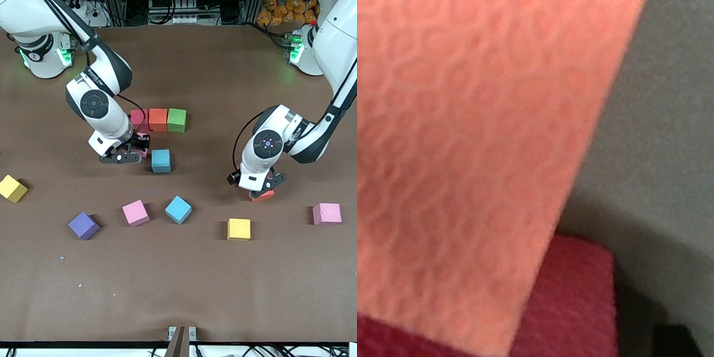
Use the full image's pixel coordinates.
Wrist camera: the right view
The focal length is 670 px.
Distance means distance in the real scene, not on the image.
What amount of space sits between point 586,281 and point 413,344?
43 mm

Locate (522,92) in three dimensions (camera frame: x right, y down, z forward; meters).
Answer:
(-0.001, -0.009, 0.072)

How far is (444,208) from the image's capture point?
0.255 ft

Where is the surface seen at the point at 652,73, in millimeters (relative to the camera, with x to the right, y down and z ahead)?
(23, -21, 133)

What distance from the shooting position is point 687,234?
5.71 inches

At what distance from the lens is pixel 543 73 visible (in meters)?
0.07

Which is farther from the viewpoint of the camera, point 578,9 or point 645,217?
point 645,217

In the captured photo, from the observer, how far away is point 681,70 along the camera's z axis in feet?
0.43

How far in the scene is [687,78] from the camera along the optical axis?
0.436 feet

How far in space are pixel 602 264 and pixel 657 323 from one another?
2.3 cm

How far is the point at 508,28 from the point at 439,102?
11 millimetres

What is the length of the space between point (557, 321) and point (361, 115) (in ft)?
0.19

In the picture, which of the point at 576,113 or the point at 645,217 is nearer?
the point at 576,113

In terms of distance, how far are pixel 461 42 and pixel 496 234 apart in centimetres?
2.3

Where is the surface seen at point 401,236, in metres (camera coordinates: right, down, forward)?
(-0.016, 0.007, 0.079)

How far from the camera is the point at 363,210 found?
7.9cm

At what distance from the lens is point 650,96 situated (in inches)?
5.30

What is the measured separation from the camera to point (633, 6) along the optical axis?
68mm

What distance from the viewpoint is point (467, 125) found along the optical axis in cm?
7.4

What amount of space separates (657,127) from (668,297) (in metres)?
0.04
